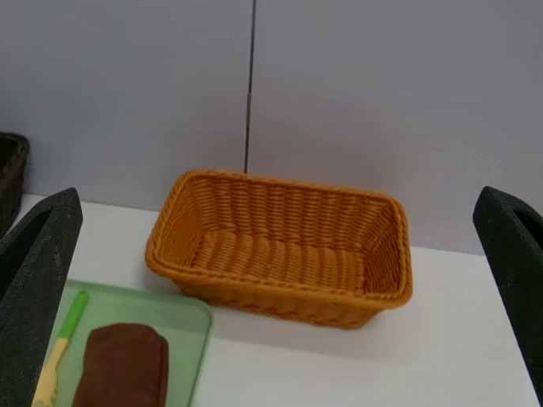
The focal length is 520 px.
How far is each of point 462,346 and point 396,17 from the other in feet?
1.218

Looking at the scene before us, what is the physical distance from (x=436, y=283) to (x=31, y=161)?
0.587 meters

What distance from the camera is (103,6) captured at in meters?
0.568

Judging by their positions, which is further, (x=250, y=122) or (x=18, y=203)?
(x=18, y=203)

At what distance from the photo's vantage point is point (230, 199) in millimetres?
696

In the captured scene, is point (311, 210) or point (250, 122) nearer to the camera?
point (250, 122)

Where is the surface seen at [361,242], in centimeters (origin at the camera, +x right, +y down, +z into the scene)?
(11.8, 5.2, 69.6)

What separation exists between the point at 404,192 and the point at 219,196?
0.790ft

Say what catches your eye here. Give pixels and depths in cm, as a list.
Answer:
- orange basket (280, 246): 69.7 cm

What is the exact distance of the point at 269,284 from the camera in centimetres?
53.5

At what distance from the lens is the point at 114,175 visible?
0.725 metres

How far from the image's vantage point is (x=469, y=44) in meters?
0.550

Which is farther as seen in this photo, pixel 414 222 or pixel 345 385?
pixel 414 222

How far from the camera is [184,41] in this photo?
22.95 inches

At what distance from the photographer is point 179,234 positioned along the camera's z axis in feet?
2.088

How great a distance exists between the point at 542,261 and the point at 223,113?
1.853ft

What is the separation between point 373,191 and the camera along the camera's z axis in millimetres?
687

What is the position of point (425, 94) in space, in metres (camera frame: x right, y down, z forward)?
(0.170, -0.120, 0.592)
